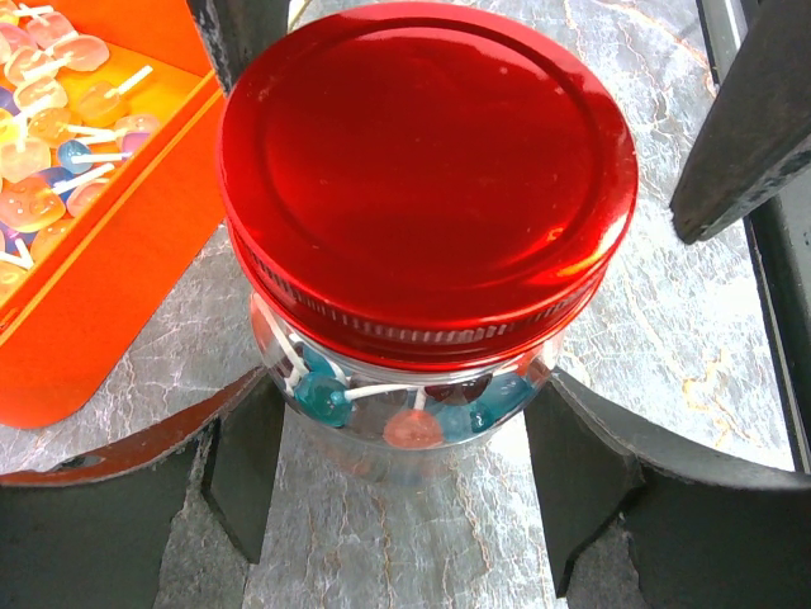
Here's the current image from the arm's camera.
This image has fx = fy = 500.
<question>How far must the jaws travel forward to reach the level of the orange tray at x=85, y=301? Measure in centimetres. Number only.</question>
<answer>2.7</answer>
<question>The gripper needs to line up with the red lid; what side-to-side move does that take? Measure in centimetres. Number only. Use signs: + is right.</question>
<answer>+0.4</answer>
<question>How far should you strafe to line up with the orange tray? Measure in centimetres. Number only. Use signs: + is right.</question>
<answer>-10.9</answer>
